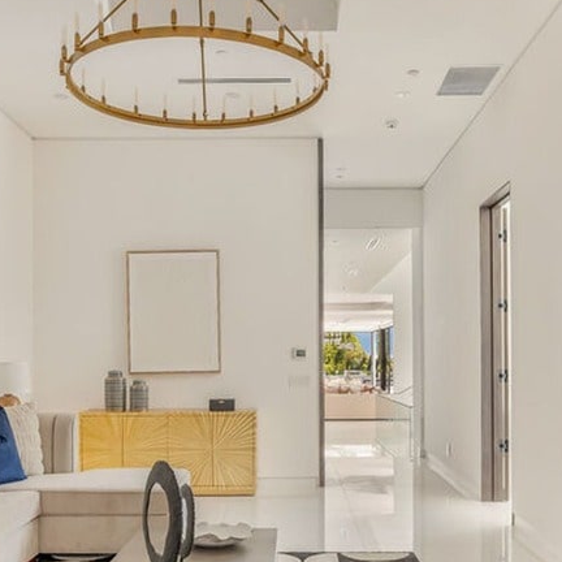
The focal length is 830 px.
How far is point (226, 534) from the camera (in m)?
3.844
